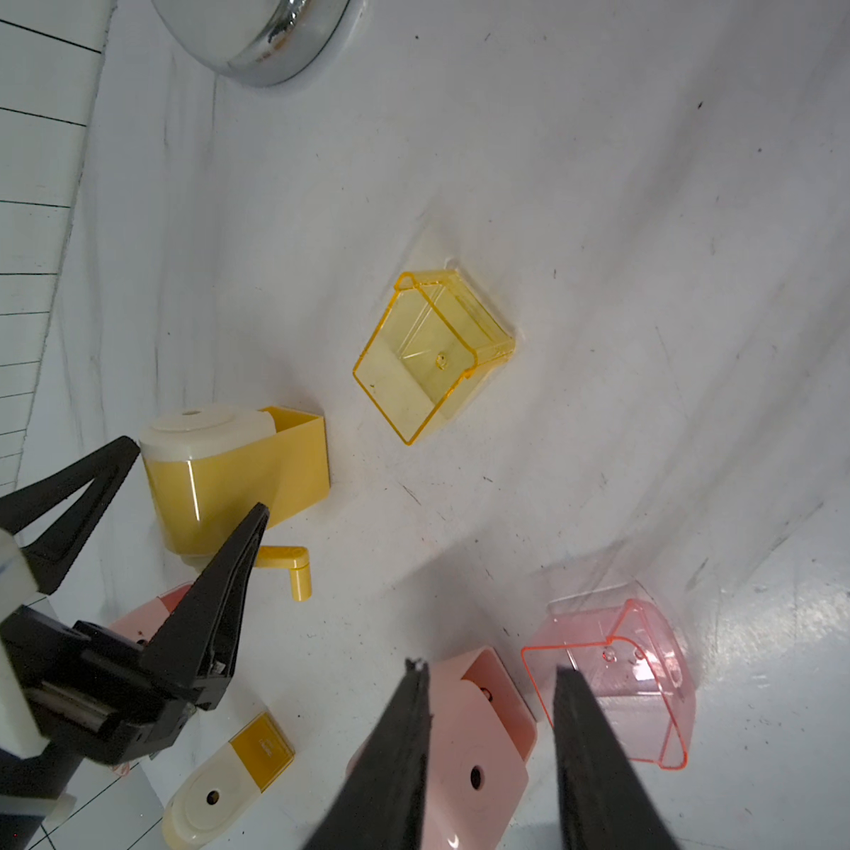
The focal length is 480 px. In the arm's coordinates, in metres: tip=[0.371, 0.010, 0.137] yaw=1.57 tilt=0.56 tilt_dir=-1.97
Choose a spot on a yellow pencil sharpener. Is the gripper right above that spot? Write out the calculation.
Yellow pencil sharpener: at (224, 458)
Spot straight below the gripper: (645, 487)
Offset right in the picture ≈ -0.189 m
Offset up in the picture ≈ -0.002 m
Picture right, in the arm's axes = (cos(yaw), sin(yaw)) = (cos(1.57), sin(1.57)) = (0.001, 1.000)
Picture up, in the arm's axes = (-sin(yaw), cos(yaw)) = (-1.000, 0.001)
Move = offset right · picture right + offset up · picture up = -0.189 · (0.001, 1.000) + (-0.002) · (-1.000, 0.001) = (0.002, -0.189) m
New position = tip + move = (0.371, 0.010) + (0.002, -0.189) = (0.373, -0.179) m
Length of the move = √(0.002² + (-0.189)²) = 0.189 m
Lined up (within 0.02 m)? 0.189 ≥ 0.02, so no
